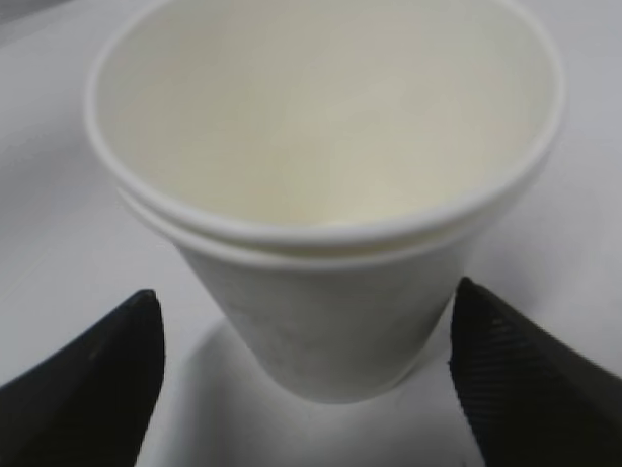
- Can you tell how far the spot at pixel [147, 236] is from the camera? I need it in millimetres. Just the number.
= 176
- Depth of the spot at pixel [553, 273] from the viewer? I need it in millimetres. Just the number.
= 156
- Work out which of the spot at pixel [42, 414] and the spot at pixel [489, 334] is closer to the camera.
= spot at pixel [42, 414]
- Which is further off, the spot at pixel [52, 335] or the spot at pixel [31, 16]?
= spot at pixel [31, 16]
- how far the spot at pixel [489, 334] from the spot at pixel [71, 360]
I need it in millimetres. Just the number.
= 78
